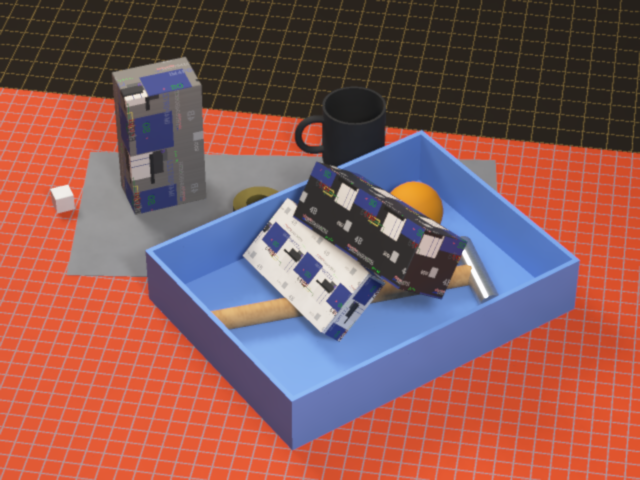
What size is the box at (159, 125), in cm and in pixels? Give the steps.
Actual size ≈ 18.5 cm
Edge pixels: (155, 63), (166, 207)
Apparent size = √((166 − 155)² + (207 − 63)²) = 144 px
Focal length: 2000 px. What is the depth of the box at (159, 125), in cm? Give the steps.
Distance from the camera = focal length × actual size / apparent size = 2000 × 18.5 / 144 = 256.9 cm
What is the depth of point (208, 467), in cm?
215.4
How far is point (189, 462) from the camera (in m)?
2.160
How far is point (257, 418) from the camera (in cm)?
221.1
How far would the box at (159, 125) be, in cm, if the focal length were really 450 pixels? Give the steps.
Distance from the camera = focal length × actual size / apparent size = 450 × 18.5 / 144 = 57.8 cm
